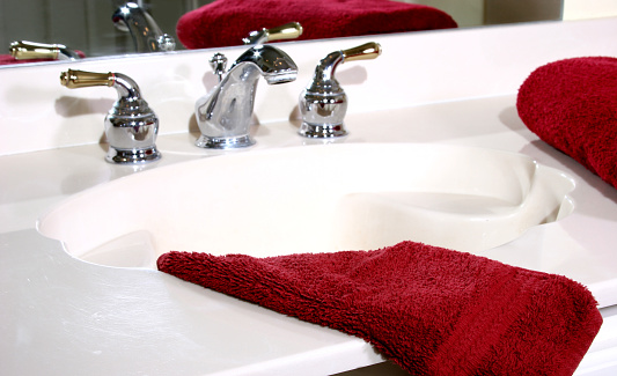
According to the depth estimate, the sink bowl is 959 millimetres from the camera.
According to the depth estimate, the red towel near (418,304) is 672 millimetres from the camera.
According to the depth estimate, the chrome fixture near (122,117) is 911 millimetres from the camera.
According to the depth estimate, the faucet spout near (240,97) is 949 millimetres from the camera.
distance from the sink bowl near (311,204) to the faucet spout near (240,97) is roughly 110 millimetres
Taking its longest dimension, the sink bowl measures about 449 millimetres.
